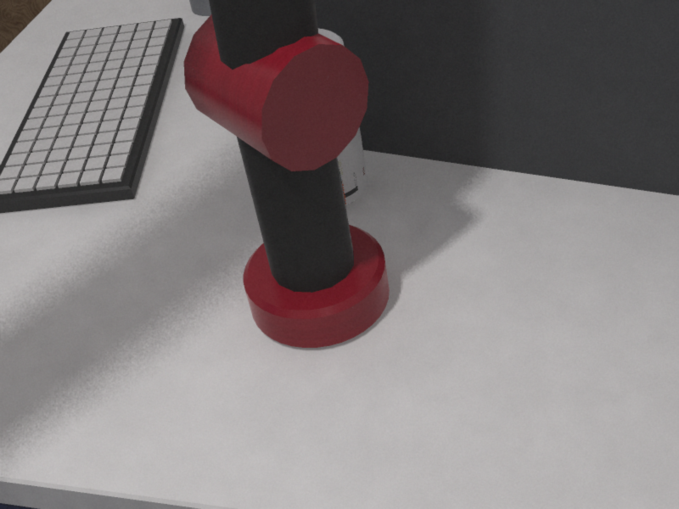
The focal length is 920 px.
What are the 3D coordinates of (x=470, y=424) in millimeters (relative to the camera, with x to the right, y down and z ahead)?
(78, 101, 544)

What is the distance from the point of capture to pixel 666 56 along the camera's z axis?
60.6cm

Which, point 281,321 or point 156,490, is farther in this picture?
point 281,321

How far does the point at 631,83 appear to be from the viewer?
629mm

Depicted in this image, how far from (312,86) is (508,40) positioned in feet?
0.696

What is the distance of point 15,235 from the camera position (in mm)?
750

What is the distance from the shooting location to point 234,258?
689mm

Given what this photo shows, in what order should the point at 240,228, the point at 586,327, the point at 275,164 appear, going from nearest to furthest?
the point at 275,164 < the point at 586,327 < the point at 240,228

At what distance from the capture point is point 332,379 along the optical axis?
0.586 metres

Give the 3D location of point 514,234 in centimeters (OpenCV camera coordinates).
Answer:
(12.7, -1.4, 66.6)

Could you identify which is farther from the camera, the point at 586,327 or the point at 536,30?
the point at 536,30

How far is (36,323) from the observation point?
0.665 meters

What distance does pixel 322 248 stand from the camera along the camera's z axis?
576mm

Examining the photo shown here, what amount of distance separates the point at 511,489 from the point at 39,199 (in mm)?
464

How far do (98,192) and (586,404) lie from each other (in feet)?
1.411

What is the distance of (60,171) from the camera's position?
783mm

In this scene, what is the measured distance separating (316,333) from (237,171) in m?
0.228

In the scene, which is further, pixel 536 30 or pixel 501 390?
pixel 536 30

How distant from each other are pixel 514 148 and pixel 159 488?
365mm

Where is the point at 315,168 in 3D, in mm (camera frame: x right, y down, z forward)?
(-14, -49, 523)

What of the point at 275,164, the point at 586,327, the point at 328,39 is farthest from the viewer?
the point at 586,327

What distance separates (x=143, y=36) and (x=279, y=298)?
0.464 meters

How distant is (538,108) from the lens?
2.210ft
